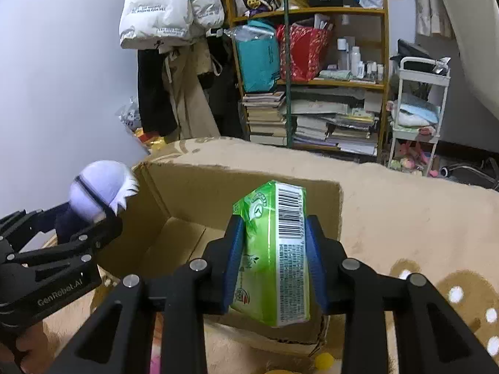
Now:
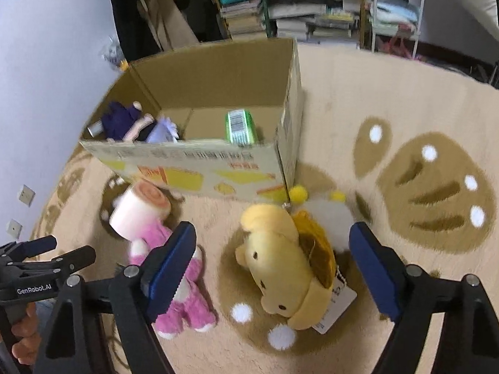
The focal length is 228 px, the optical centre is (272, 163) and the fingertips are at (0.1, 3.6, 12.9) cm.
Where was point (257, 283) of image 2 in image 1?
out of view
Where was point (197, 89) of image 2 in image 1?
[216, 211]
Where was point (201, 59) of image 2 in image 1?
[225, 182]
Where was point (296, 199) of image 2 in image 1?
[322, 366]
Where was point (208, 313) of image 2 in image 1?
out of view
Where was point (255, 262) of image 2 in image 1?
out of view
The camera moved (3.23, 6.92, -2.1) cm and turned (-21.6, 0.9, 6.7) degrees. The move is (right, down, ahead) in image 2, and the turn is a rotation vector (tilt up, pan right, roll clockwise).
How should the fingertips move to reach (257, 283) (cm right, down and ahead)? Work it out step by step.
In image 1: out of view, so can't triangulate
Depth: about 17.2 cm
Right of the camera: about -1.3 cm
Down from the camera: about 10.0 cm
Offset = (right, down, depth) - fingertips = (-1.3, 10.0, 17.2) - (0.1, 3.6, 12.9) = (-1.4, 6.4, 4.3) cm
Between the fingers? no
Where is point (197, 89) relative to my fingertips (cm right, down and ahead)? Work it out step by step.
In image 1: (216, 211)
Lens distortion: too large to triangulate
Depth: about 30.2 cm
Right of the camera: about -10.8 cm
Down from the camera: about -10.6 cm
Offset = (right, down, depth) - fingertips = (-10.8, -10.6, 30.2) - (0.1, 3.6, 12.9) = (-10.9, -14.2, 17.3) cm
Between the fingers? no
